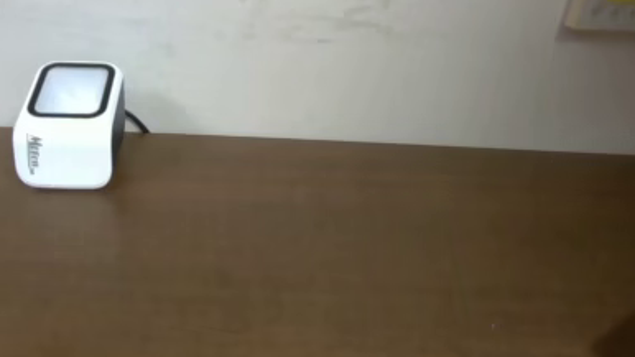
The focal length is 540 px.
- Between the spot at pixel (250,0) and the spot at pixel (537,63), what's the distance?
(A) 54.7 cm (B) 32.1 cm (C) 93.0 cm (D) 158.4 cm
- (B) 32.1 cm
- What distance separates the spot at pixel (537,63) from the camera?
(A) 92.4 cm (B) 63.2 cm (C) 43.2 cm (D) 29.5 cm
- (B) 63.2 cm
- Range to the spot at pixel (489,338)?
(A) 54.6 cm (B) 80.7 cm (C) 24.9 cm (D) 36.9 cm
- (D) 36.9 cm
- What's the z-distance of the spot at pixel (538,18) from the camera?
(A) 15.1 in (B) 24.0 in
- (B) 24.0 in
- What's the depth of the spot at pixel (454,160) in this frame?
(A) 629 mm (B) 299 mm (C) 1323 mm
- (A) 629 mm
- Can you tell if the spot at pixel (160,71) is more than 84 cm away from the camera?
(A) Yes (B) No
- (B) No
